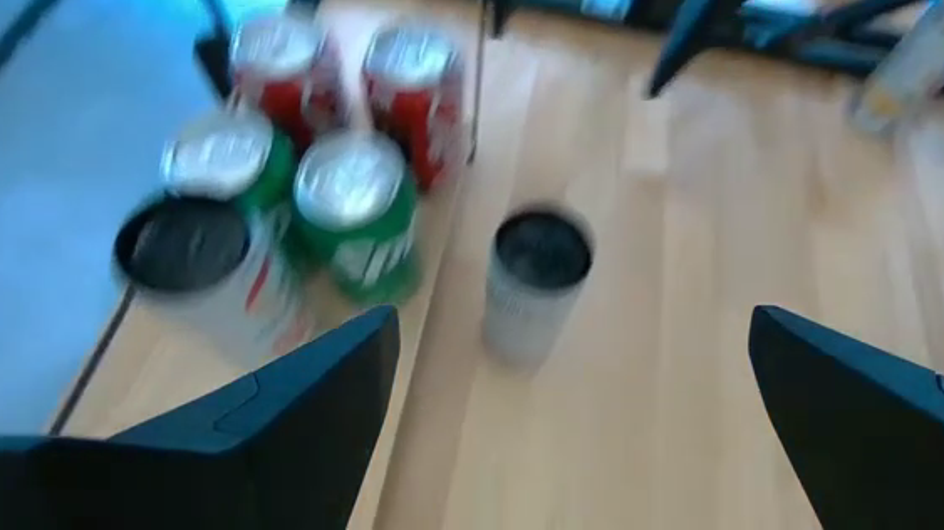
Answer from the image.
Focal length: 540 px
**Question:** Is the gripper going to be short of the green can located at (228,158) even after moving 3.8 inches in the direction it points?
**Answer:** yes

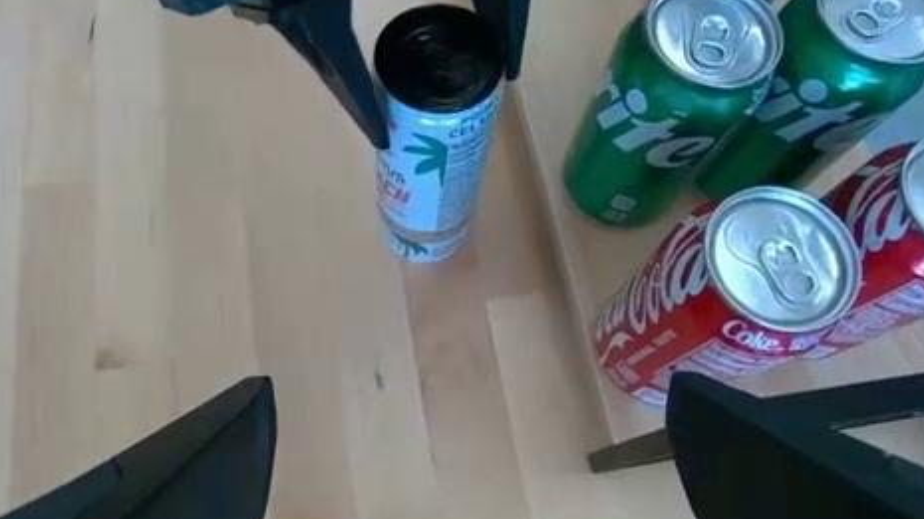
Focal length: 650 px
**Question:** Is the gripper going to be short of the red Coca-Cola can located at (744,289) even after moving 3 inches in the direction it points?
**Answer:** yes

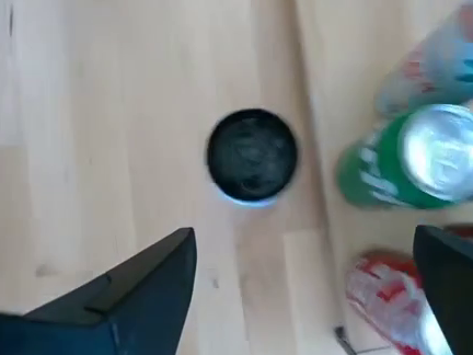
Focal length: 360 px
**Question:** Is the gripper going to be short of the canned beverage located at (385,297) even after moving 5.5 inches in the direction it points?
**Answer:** no

